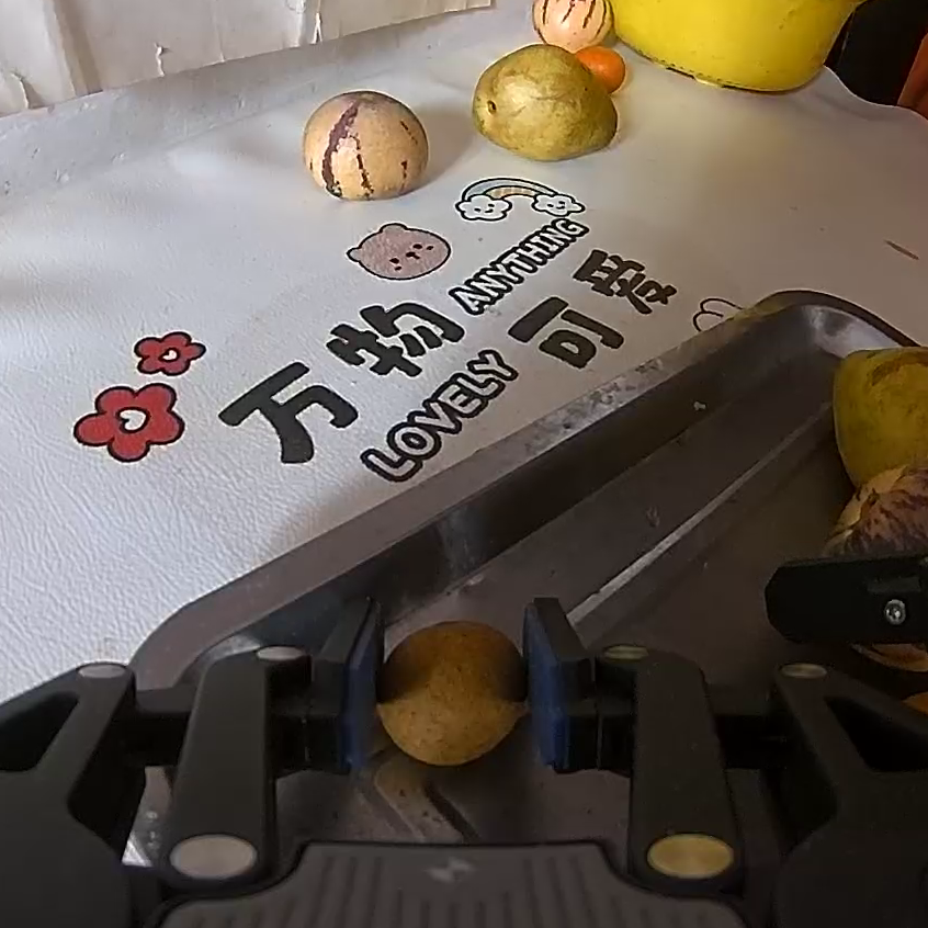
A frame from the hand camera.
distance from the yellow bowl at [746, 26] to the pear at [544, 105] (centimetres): 20.9
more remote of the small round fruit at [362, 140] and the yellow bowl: yellow bowl
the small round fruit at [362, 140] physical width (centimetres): 5.0
